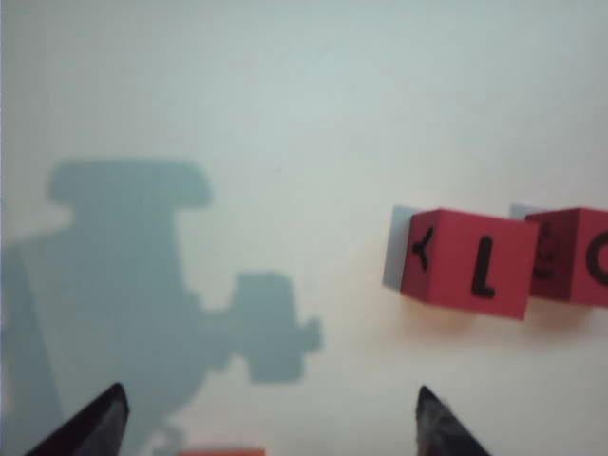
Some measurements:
Please compare the spot at pixel <365, 143> and the L-topped pink block at <465, 263> and say which is nearer to the camera. Use a full sentence.
Depth-wise, of the spot at pixel <365, 143> and the L-topped pink block at <465, 263>, the nearer is the L-topped pink block at <465, 263>.
Please compare the spot at pixel <276, 341> and the spot at pixel <445, 285> and say which is nearer to the camera. Use a full sentence.
Depth-wise, of the spot at pixel <276, 341> and the spot at pixel <445, 285>, the nearer is the spot at pixel <445, 285>.
What's the depth to the spot at pixel <159, 319>? Use a full sentence.
The camera sees the spot at pixel <159, 319> at a depth of 10.0 in.
